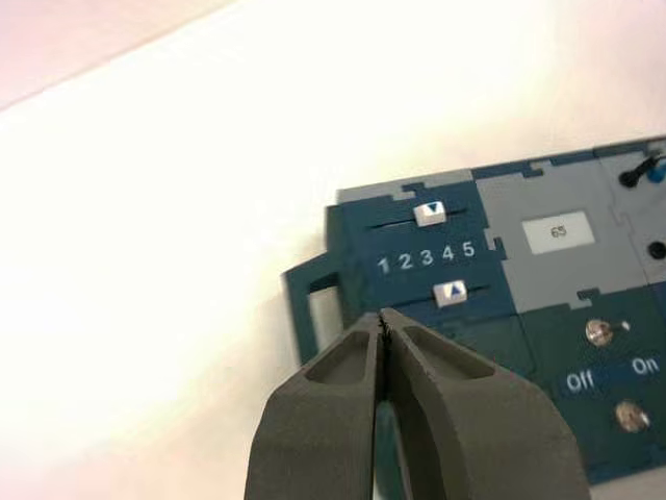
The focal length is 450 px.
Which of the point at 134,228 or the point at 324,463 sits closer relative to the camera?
the point at 324,463

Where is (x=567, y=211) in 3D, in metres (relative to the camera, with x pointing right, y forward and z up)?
(0.169, 0.318, 0.027)

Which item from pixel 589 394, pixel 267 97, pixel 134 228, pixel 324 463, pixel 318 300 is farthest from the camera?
pixel 267 97

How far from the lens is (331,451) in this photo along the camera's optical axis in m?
0.070

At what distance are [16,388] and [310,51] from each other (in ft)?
1.300

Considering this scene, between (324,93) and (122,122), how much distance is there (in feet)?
0.634

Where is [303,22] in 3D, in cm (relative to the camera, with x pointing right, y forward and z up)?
(-3.1, 47.5, 23.9)

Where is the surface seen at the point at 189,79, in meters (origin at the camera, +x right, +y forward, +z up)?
(-0.140, 0.447, 0.167)

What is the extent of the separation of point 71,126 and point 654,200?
0.498 meters

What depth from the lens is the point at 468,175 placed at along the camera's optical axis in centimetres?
32.4

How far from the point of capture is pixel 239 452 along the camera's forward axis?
34.3cm

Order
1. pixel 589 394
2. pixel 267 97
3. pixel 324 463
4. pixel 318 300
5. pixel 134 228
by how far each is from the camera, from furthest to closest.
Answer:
pixel 267 97 > pixel 134 228 > pixel 318 300 > pixel 589 394 > pixel 324 463

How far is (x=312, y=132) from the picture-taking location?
0.432 metres

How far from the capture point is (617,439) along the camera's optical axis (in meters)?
0.270

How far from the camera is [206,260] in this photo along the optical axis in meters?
0.388

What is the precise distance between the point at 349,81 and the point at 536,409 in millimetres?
426

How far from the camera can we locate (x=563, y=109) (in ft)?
1.477

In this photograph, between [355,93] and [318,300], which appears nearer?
[318,300]

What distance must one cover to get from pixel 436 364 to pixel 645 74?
1.745 ft

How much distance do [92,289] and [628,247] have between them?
1.362 feet

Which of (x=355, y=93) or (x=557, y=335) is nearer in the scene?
(x=557, y=335)

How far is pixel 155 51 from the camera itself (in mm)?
457

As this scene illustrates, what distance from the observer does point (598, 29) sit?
0.486 metres
